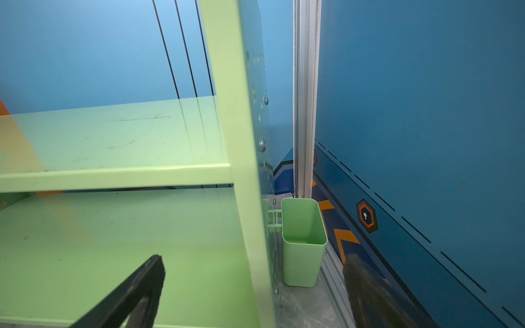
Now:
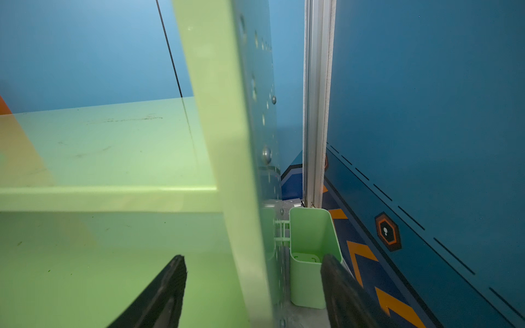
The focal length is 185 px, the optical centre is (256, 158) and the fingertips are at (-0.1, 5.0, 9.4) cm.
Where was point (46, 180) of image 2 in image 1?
[94, 164]
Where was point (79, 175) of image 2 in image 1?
[118, 161]
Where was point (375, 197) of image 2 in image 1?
[356, 186]
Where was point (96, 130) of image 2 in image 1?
[114, 128]
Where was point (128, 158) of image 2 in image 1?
[155, 148]
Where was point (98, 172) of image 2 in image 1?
[134, 158]
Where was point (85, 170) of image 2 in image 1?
[122, 157]
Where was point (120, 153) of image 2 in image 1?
[146, 145]
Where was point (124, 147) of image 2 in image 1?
[147, 141]
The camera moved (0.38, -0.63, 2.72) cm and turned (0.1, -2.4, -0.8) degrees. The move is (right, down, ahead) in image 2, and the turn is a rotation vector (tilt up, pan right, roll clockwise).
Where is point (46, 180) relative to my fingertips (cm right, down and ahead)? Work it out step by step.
In image 1: (94, 164)
Lens distortion: small
Corrected for the turn = (94, 164) rotated by (-0.1, 2.4, 0.8) degrees = (107, 162)
Parallax in x = 107 − 46 = 61 px
Pixels from centre = 107 − 256 = -149 px
Depth = (focal length × move right − pixels from centre × move ahead) / parallax = (185 × 0.38 − (-149) × 2.72) / 61 = (70.3 − (-405.28)) / 61 = 475.58 / 61 = 7.8 cm
Right of the camera = (x − centre x) × depth / focal length = (46 − 256) × 7.8 / 185 = -8.9 cm
Down from the camera = (y − centre y) × depth / focal length = (180 − 158) × 7.8 / 185 = 0.9 cm
From the fingertips = (right, down, depth) − fingertips = (-8.9, 0.9, 7.8) − (-0.1, 5.0, 9.4) = (-8.8, -4.1, -1.6) cm
Between the fingers? no
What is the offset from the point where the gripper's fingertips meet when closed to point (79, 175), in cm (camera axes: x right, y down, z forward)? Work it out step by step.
In image 1: (118, 161)
Lens distortion: small
Corrected for the turn = (118, 161) rotated by (-0.1, 2.4, 0.8) degrees = (130, 159)
Parallax in x = 130 − 79 = 51 px
Pixels from centre = 130 − 256 = -126 px
Depth = (focal length × move right − pixels from centre × move ahead) / parallax = (185 × 0.38 − (-126) × 2.72) / 51 = (70.3 − (-342.72)) / 51 = 413.02 / 51 = 8.1 cm
Right of the camera = (x − centre x) × depth / focal length = (79 − 256) × 8.1 / 185 = -7.7 cm
Down from the camera = (y − centre y) × depth / focal length = (175 − 158) × 8.1 / 185 = 0.7 cm
From the fingertips = (right, down, depth) − fingertips = (-7.7, 0.7, 8.1) − (-0.1, 5.0, 9.4) = (-7.6, -4.3, -1.3) cm
Between the fingers? no
